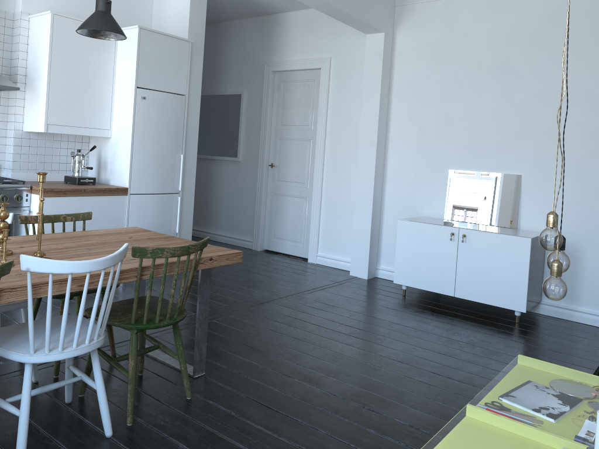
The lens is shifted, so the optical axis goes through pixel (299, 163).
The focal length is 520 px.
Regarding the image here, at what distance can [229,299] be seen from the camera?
4.44 meters

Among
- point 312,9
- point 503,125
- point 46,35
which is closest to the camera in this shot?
point 46,35

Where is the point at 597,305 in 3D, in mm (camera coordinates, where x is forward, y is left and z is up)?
(4387, -2538, -1213)

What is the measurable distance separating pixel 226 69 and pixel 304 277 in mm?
3283

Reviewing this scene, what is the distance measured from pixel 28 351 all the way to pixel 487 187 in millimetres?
4139

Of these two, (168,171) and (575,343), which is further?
(168,171)

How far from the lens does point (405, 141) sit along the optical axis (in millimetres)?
5520

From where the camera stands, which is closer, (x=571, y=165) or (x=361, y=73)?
(x=571, y=165)

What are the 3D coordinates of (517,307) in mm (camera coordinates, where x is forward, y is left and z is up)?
(4250, -1798, -1190)

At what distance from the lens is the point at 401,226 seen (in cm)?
491

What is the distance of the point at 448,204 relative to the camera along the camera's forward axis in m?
5.17

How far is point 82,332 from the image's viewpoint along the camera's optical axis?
88.9 inches

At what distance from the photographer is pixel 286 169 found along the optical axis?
659 cm

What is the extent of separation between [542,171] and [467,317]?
4.92 feet

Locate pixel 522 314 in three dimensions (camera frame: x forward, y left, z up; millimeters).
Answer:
(4578, -1983, -1349)

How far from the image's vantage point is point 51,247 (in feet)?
8.86

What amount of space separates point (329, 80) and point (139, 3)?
2285mm

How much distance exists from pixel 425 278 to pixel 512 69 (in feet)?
6.98

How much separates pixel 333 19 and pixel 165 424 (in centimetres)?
488

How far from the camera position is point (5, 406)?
80.6 inches

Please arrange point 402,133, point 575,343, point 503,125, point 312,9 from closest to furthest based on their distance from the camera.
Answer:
point 575,343
point 503,125
point 402,133
point 312,9

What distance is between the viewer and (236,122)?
705 centimetres

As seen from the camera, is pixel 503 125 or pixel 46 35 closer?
pixel 46 35
